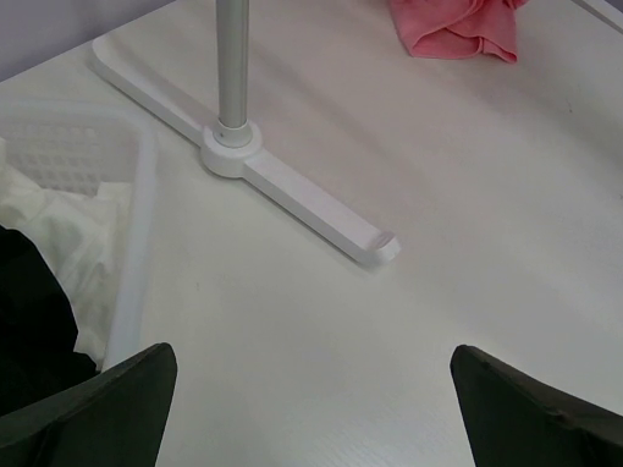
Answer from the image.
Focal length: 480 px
Q: Pick the one farther from the gripper's fingertips: the white laundry basket at (70,146) or the black garment at (1,318)?
[A] the white laundry basket
[B] the black garment
A: A
Q: if the white cloth at (75,229) stays where it is, does the gripper have to go left to line up with it?
[A] Yes
[B] No
A: A
Q: Up or down: where is the white laundry basket at (70,146) in the image relative to the white cloth at (75,229)?
[A] down
[B] up
A: B
